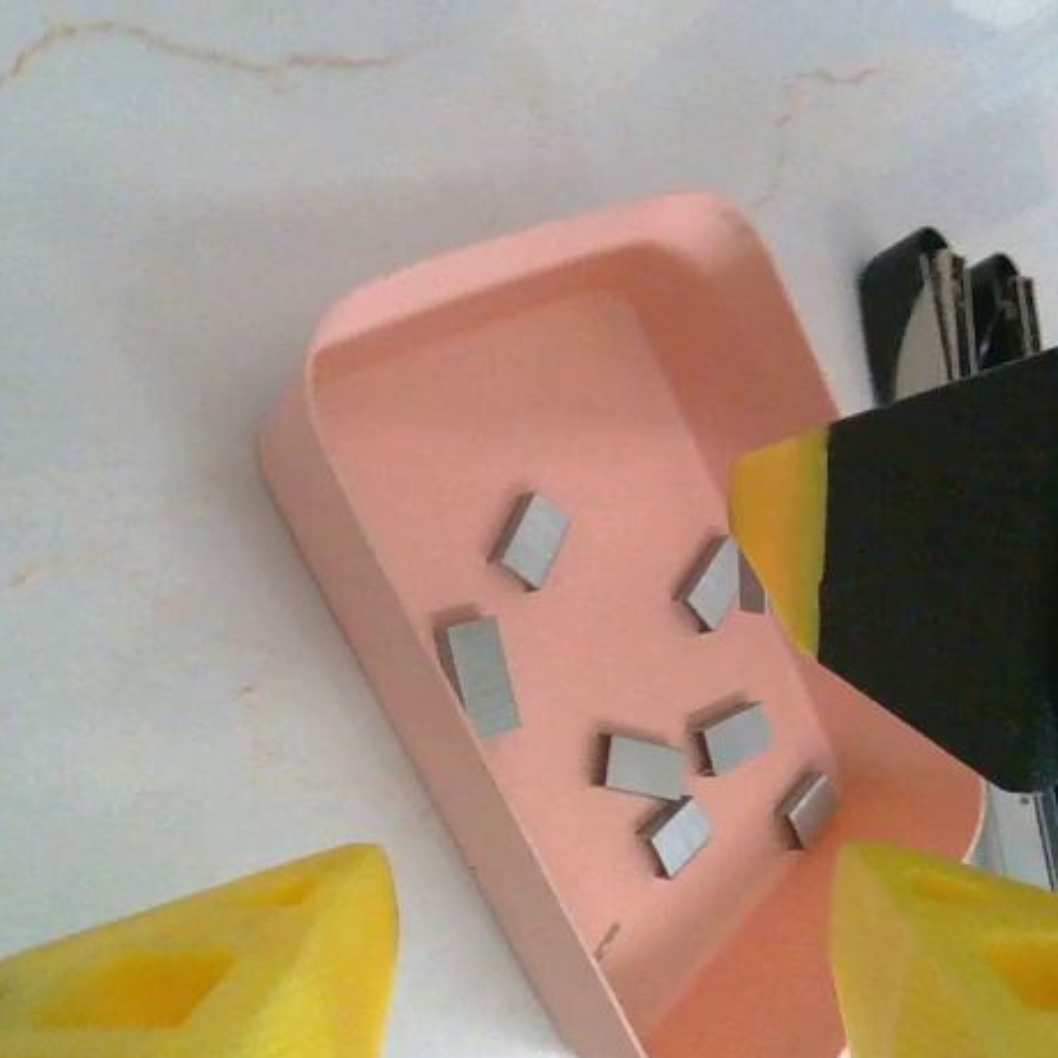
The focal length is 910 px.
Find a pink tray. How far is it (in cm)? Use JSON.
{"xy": [600, 358], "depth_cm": 23.7}
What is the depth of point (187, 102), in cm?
18.2
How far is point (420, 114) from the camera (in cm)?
21.7
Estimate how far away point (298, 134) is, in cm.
19.6
